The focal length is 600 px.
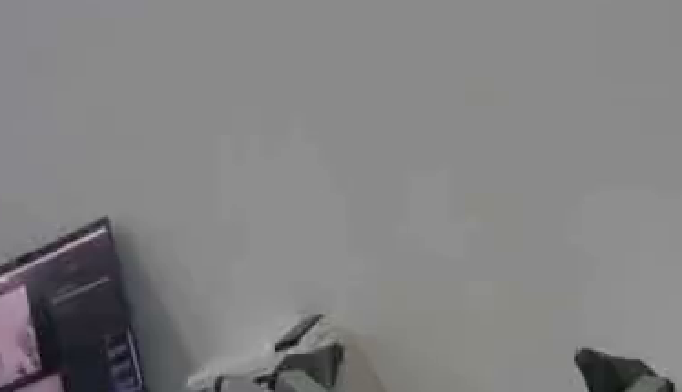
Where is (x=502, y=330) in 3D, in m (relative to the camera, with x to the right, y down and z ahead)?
(0.192, 0.160, 0.691)

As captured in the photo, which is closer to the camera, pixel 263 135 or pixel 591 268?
pixel 591 268

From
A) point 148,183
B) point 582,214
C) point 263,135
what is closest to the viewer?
point 582,214

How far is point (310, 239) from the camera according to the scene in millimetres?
764

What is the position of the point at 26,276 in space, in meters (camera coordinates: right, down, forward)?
(-0.432, 0.113, 0.909)

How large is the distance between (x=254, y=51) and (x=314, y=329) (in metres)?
0.344

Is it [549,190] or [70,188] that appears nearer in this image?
[549,190]

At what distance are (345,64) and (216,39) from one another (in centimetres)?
17.2

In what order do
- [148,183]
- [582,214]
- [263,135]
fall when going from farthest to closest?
[148,183]
[263,135]
[582,214]

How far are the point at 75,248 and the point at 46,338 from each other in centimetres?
13.0

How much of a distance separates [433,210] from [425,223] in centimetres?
1.8

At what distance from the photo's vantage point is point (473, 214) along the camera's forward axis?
681mm

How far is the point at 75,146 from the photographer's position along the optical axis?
87.2cm

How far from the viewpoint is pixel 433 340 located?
2.380 ft

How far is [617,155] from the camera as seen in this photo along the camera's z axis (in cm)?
60.8

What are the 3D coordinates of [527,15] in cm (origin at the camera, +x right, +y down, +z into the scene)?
(19.9, -19.2, 62.1)

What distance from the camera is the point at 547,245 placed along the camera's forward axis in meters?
0.654

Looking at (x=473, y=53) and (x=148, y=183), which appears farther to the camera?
(x=148, y=183)

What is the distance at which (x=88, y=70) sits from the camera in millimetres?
847

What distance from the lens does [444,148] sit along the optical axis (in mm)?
682

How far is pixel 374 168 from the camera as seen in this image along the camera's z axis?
0.718 meters

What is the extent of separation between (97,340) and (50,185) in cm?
22.6

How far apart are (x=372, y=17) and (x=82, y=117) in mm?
425
